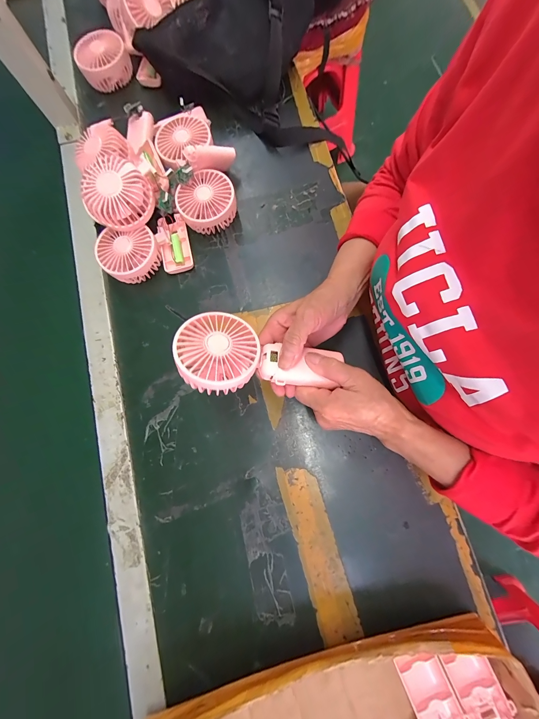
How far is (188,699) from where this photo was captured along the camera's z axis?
1.009 feet

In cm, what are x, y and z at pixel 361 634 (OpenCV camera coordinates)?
(10.7, 31.9, 31.9)

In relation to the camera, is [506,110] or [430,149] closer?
[506,110]

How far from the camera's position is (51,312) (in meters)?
0.616

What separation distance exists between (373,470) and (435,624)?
16.7 cm

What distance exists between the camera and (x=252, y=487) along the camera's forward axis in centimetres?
36.3

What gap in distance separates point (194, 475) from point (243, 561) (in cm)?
12.1

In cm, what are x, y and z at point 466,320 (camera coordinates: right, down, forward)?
(15.3, -3.1, 21.3)

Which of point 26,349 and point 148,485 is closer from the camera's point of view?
point 148,485

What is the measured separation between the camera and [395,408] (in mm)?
282

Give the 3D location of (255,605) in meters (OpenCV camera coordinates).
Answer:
(-0.017, 0.302, 0.337)

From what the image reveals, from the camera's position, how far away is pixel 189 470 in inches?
14.69

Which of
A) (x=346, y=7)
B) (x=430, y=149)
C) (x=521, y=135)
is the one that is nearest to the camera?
(x=521, y=135)

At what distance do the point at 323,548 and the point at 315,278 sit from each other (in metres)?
0.368

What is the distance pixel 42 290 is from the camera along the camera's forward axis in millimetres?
611

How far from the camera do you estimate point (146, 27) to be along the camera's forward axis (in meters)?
0.442

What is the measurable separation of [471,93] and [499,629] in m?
0.505

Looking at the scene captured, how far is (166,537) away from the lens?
0.358m

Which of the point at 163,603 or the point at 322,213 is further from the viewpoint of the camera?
the point at 322,213

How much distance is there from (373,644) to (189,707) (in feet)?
0.682

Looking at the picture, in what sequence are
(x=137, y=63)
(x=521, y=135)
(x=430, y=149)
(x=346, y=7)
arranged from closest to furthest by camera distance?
(x=521, y=135) < (x=430, y=149) < (x=137, y=63) < (x=346, y=7)

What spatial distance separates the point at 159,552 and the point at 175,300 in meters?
0.348

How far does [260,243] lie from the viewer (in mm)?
436
